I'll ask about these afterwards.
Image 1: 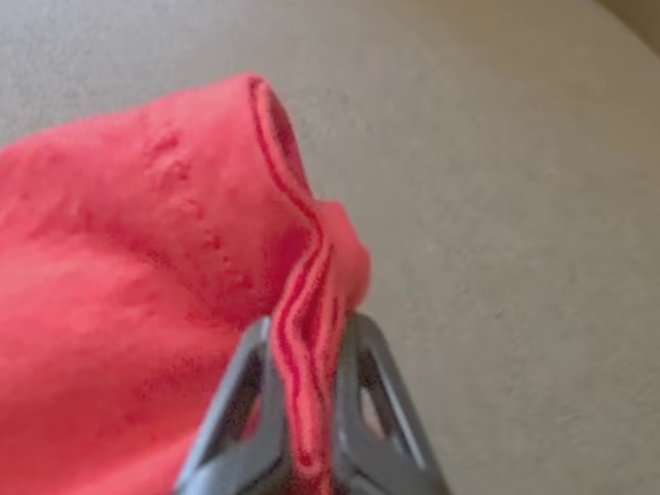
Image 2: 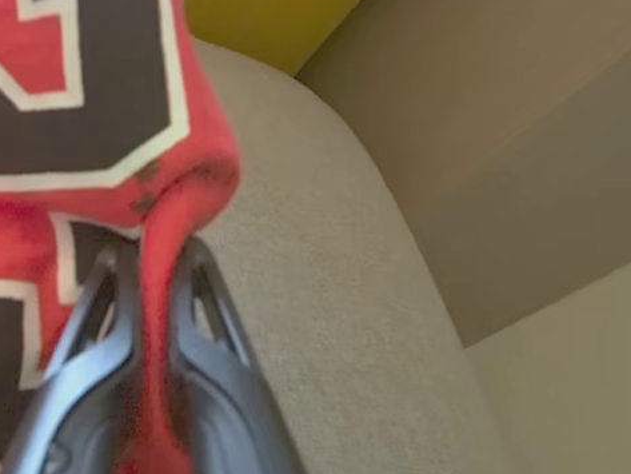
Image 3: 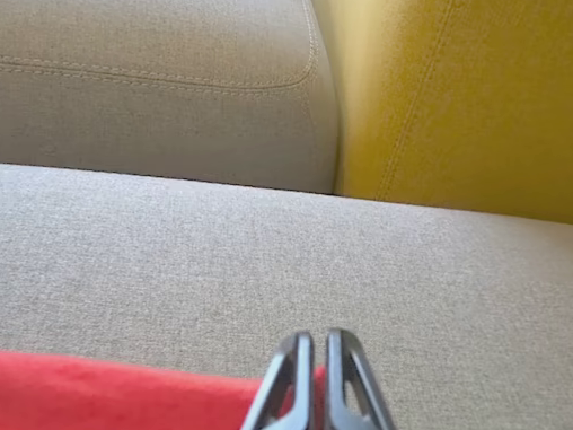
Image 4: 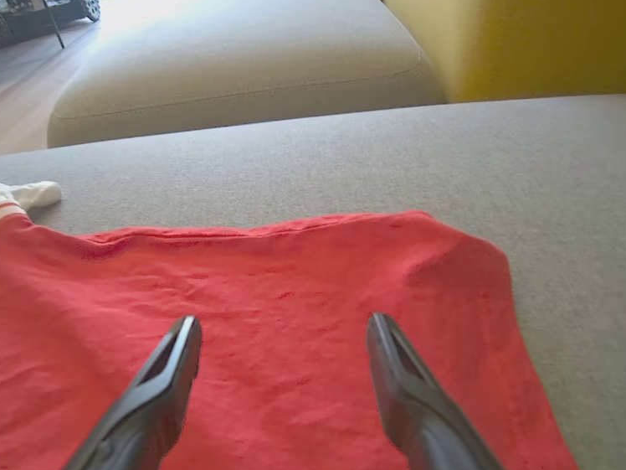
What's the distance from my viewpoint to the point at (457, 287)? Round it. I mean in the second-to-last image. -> That's 28 centimeters.
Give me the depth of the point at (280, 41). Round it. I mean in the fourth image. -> Depth: 64 centimeters.
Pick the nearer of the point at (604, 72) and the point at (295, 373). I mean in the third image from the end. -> The point at (295, 373) is in front.
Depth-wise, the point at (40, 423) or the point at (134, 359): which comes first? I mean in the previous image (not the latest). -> I'd say the point at (40, 423).
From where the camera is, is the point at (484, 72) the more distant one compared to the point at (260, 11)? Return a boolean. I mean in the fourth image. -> False
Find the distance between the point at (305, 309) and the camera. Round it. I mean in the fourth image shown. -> Its depth is about 19 centimeters.
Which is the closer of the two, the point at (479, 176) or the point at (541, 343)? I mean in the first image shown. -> It's the point at (541, 343).
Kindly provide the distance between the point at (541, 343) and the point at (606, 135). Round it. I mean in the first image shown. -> Somewhere around 12 centimeters.
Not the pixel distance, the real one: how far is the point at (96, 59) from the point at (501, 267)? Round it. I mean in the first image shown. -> Best guess: 17 centimeters.
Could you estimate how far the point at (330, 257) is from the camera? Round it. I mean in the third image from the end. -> I'd estimate 35 centimeters.
